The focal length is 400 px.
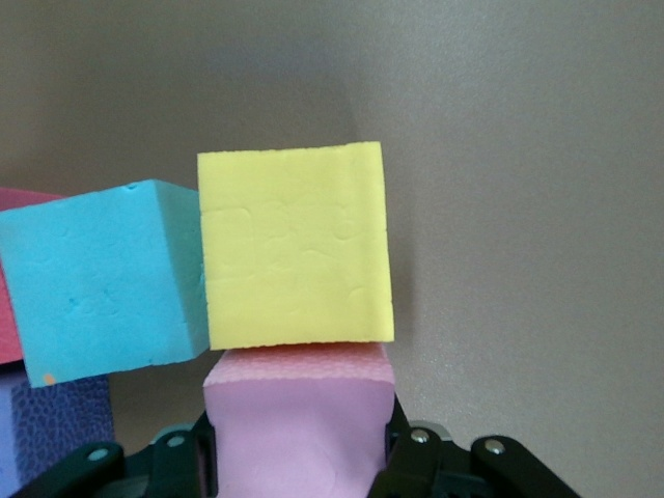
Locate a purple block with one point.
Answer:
(42, 431)

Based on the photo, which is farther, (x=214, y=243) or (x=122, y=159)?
(x=122, y=159)

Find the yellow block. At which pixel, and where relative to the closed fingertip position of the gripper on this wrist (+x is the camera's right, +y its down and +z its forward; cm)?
(296, 249), offset (-0.1, -6.0, -3.7)

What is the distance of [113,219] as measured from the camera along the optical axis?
0.13m

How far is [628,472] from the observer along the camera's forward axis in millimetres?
182

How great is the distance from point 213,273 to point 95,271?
1.58 inches

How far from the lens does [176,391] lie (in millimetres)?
192

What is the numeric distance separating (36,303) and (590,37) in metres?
0.24

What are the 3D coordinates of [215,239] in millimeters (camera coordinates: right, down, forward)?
(-38, -4, 128)

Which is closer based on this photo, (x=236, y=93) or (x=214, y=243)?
(x=214, y=243)

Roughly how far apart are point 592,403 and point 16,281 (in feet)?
0.78

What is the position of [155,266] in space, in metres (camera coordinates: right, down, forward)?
(-0.058, 0.005, 0.130)

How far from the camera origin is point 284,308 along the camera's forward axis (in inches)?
5.00

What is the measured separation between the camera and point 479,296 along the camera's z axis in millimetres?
183

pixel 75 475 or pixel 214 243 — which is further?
pixel 214 243

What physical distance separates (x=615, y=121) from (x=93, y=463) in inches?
9.08

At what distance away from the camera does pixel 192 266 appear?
14.1cm

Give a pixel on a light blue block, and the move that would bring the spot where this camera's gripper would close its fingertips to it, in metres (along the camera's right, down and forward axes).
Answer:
(105,280), offset (-0.065, -0.050, -0.033)

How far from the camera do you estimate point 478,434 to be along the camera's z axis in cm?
18.5

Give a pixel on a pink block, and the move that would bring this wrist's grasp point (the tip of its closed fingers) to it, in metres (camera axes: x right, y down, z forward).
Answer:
[299, 415], offset (0.000, -0.011, -0.046)

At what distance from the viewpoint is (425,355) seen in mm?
185
